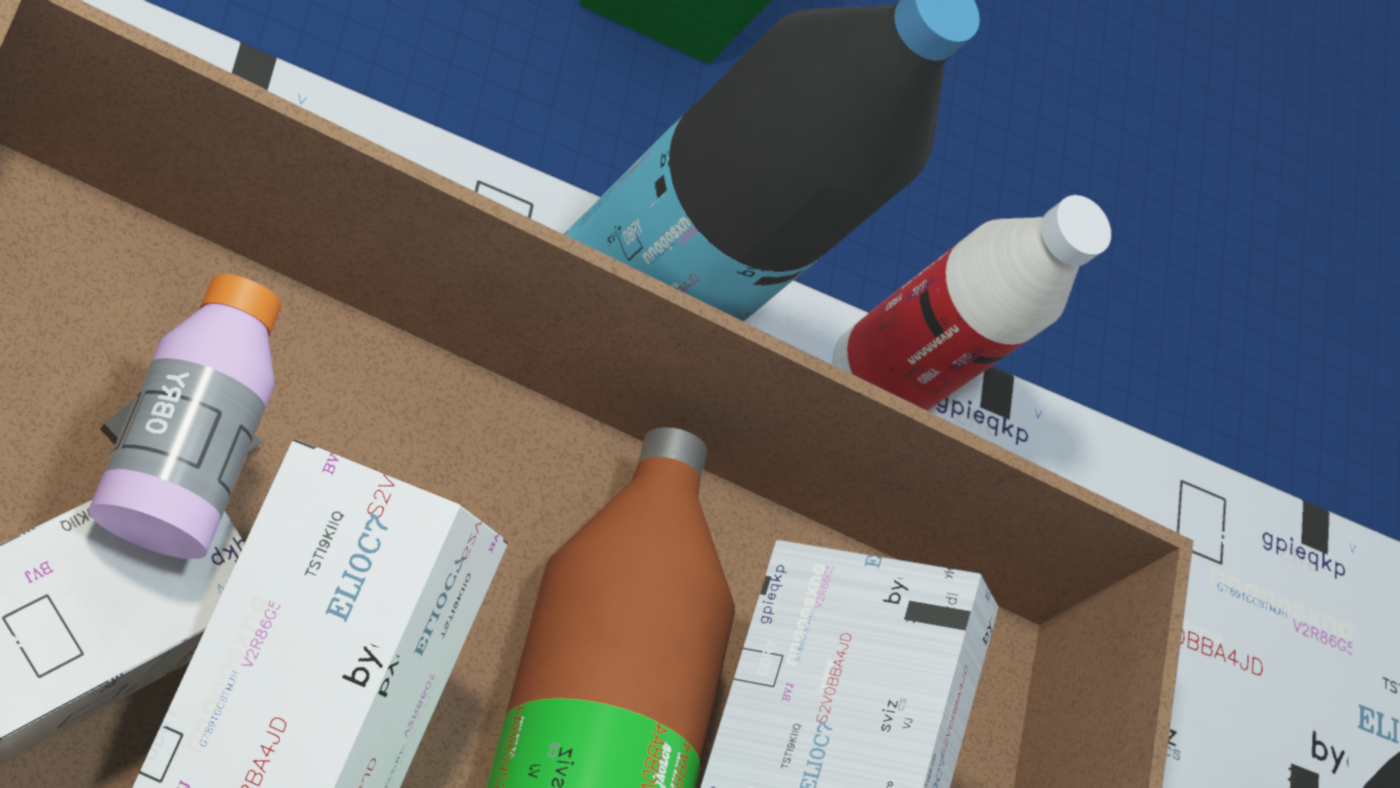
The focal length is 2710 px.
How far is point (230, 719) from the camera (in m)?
1.04
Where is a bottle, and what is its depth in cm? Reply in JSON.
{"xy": [192, 423], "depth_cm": 104.8}
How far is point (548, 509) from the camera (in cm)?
126.5
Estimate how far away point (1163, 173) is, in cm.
290.0
